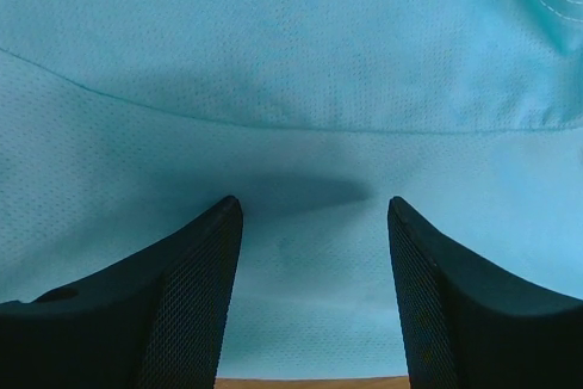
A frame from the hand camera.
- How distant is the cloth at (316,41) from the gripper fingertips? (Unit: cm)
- 5.2 cm from the fingertips.
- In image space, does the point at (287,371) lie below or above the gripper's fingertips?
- The point at (287,371) appears below the gripper's fingertips in the picture.
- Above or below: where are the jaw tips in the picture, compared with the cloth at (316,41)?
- In the picture, the jaw tips are below the cloth at (316,41).
